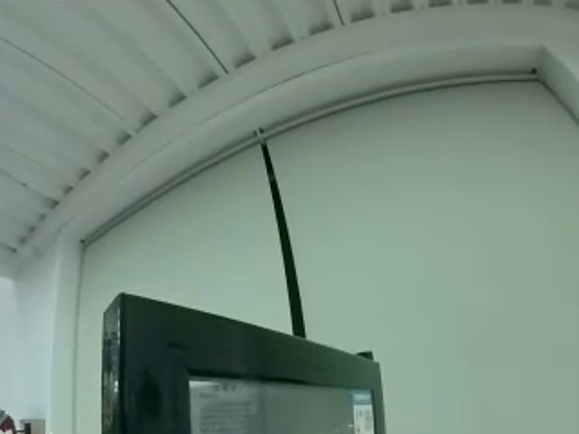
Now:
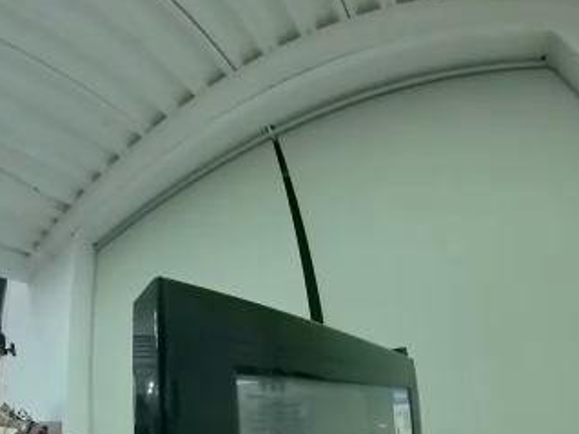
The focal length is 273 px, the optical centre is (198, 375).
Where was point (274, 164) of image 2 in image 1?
[262, 167]
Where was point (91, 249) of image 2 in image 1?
[78, 246]
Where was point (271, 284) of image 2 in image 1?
[253, 285]
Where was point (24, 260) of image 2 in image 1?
[10, 256]
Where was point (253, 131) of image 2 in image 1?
[242, 134]
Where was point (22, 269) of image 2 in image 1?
[8, 265]
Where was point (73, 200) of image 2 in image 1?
[61, 197]
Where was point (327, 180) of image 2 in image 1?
[312, 185]
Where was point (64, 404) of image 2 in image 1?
[47, 401]
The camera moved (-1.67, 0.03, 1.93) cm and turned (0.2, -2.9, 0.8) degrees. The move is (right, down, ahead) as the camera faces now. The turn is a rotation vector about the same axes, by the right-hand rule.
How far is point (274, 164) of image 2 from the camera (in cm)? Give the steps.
Same point in image 1: (262, 167)
Lens distortion: too large to triangulate
Estimated depth: about 124.8 cm
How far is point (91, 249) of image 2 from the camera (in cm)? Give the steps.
Same point in image 1: (78, 246)
Lens distortion: too large to triangulate
Estimated depth: about 217.6 cm
